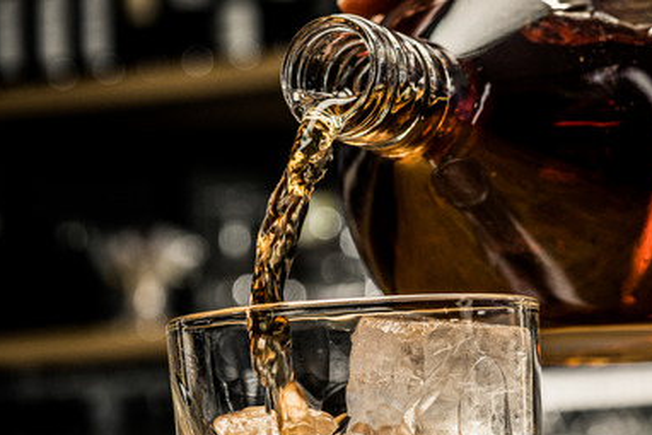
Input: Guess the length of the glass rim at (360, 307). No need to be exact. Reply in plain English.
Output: The longest measurement of the glass rim at (360, 307) is around 8 cm.
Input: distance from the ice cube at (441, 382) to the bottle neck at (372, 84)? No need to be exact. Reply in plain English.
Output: A straight line from the ice cube at (441, 382) to the bottle neck at (372, 84) would be 8 cm long.
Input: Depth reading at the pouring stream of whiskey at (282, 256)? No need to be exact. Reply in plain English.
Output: The pouring stream of whiskey at (282, 256) lies at roughly 52 cm from the camera.
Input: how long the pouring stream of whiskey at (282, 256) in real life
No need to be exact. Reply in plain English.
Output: The true length of the pouring stream of whiskey at (282, 256), not its pixel size, is 7 cm.
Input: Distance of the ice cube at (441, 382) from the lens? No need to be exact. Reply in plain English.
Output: From the lens, the ice cube at (441, 382) is about 49 cm away.
